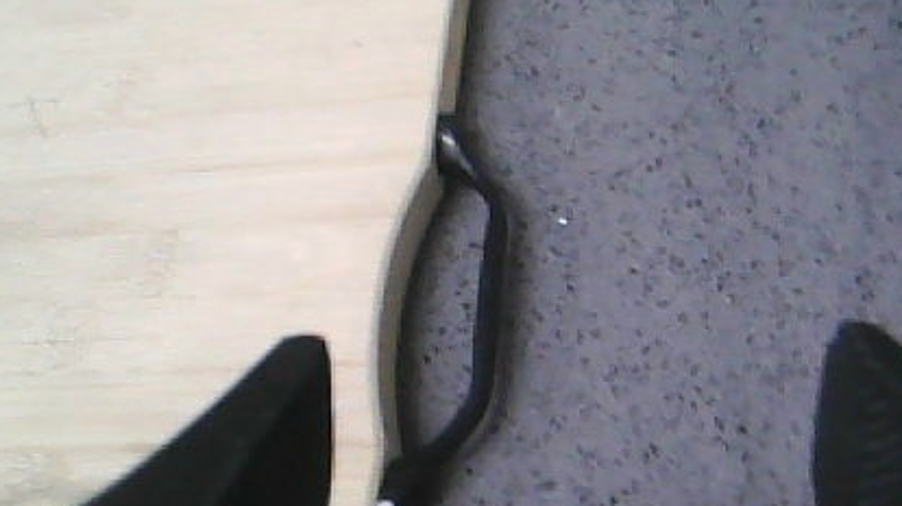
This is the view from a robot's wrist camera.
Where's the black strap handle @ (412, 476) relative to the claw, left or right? The black strap handle @ (412, 476) lies to the gripper's left.
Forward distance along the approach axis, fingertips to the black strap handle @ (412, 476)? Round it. The gripper's remaining advance to be level with the black strap handle @ (412, 476) is 10 centimeters.
